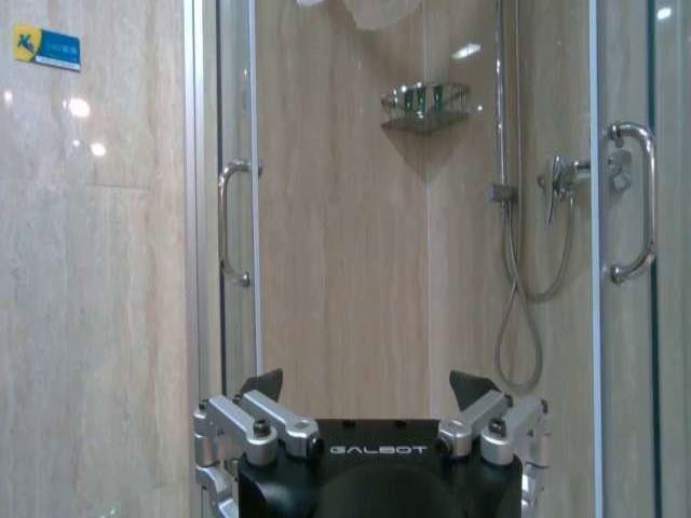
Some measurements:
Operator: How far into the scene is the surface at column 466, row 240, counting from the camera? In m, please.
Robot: 1.170
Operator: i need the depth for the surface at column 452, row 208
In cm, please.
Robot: 122.7
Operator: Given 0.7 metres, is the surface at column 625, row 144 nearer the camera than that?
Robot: Yes.
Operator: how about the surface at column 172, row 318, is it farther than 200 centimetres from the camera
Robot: No.
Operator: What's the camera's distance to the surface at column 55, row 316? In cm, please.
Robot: 81.2
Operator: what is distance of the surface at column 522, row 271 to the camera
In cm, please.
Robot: 100.0
